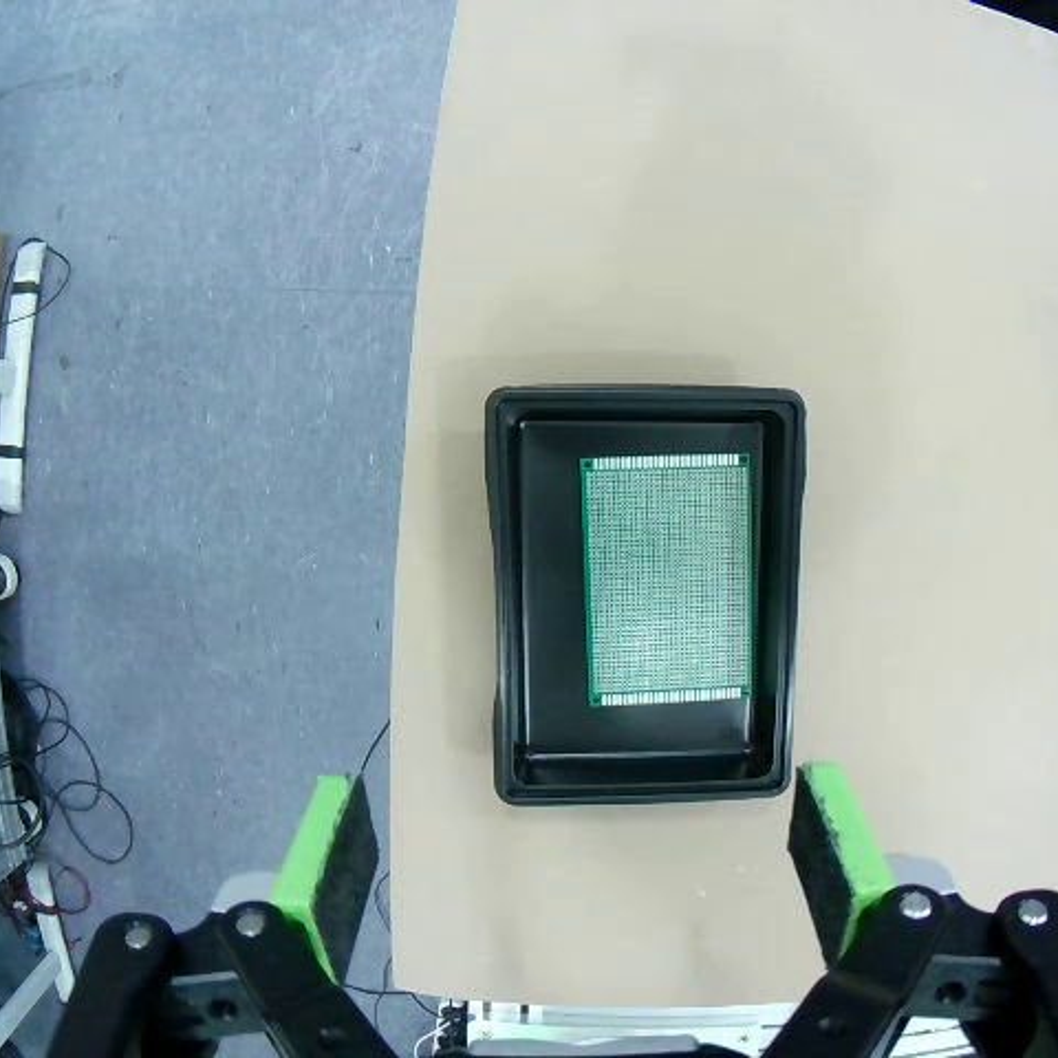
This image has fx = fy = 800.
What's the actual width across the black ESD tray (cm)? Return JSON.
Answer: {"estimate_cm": 13}
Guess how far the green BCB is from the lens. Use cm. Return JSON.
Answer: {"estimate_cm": 37}
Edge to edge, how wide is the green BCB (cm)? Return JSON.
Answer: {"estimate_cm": 8}
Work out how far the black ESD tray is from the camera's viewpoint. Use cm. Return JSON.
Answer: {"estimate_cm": 38}
